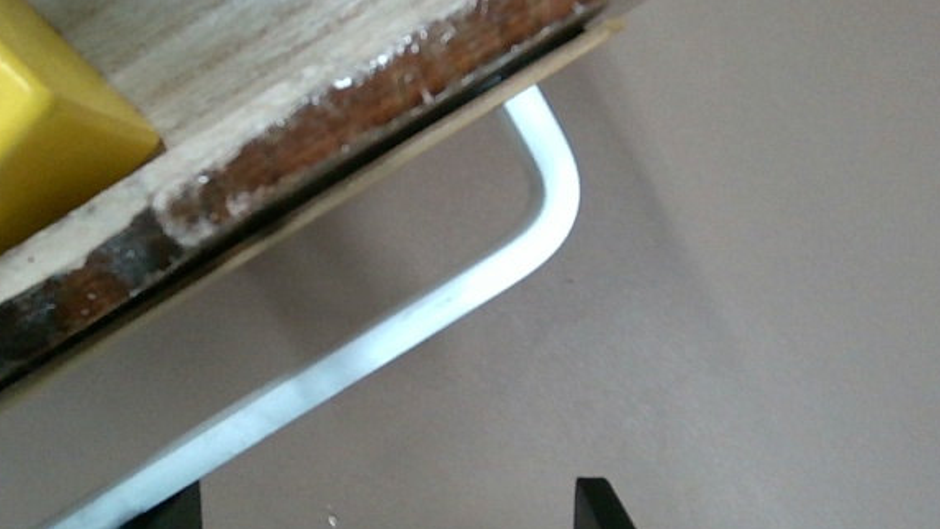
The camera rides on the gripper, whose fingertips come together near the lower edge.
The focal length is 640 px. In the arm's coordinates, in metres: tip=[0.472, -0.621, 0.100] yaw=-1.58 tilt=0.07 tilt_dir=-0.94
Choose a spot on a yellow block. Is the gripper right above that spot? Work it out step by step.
Yellow block: pixel (15, 132)
Spot straight below the gripper: (390, 401)
Error right in the image: about -0.057 m
Error up in the image: about 0.088 m
Image right, in the arm's axes = (cos(yaw), sin(yaw)) = (cos(-1.58), sin(-1.58)) = (-0.009, -1.000)
Image up, in the arm's axes = (-sin(yaw), cos(yaw)) = (1.000, -0.009)
Move = error right * image right + error up * image up = -0.057 * (-0.009, -1.000) + 0.088 * (1.000, -0.009) = (0.089, 0.056) m
New position = tip + move = (0.472, -0.621) + (0.089, 0.056) = (0.561, -0.565) m
Distance to move = sqrt(0.089^2 + 0.056^2) = 0.105 m
Lined up (within 0.02 m)? 0.105 >= 0.02, so no
